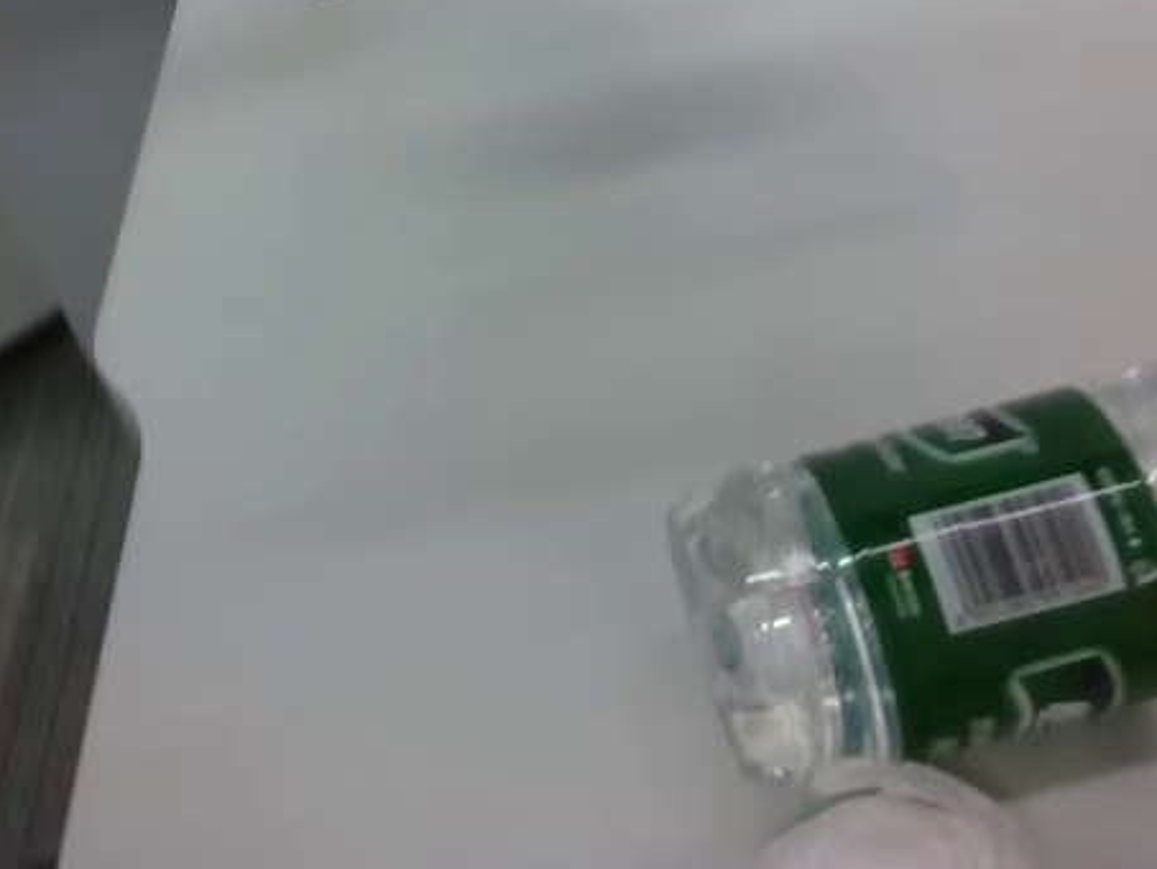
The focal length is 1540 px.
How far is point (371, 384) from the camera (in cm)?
43.5
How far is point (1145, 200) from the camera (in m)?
0.419
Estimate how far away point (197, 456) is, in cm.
42.9
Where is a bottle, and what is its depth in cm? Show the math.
Location: (1015, 568)
Opposite edges: (949, 421), (1027, 731)
Apparent size = sqrt((1027 - 949)**2 + (731 - 421)**2) = 320 px
Physical size ~ 5.6 cm
Distance = focal length * physical size / apparent size = 1540 * 5.6 / 320 = 26.9 cm
